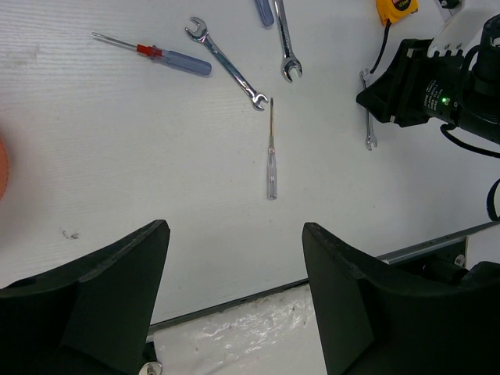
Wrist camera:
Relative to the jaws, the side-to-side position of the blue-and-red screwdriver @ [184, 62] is 6.7 centimetres to the left.
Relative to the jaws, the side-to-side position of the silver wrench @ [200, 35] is 5.0 centimetres to the left.
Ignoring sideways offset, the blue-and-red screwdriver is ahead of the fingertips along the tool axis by 25.1 centimetres.
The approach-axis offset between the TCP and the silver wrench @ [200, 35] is 28.2 centimetres.
